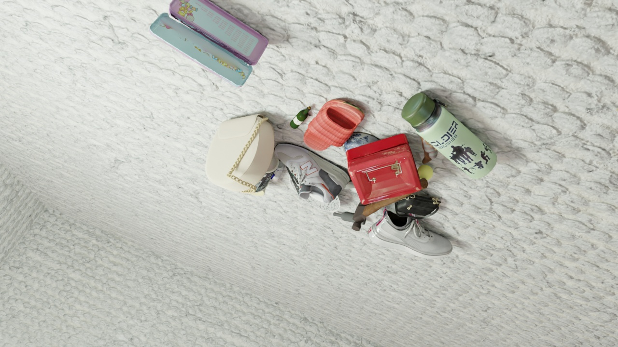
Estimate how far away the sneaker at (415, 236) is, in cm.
135.3
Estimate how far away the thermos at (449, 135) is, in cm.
94.8
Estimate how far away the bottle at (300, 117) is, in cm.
113.2
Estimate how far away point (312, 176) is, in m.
1.228
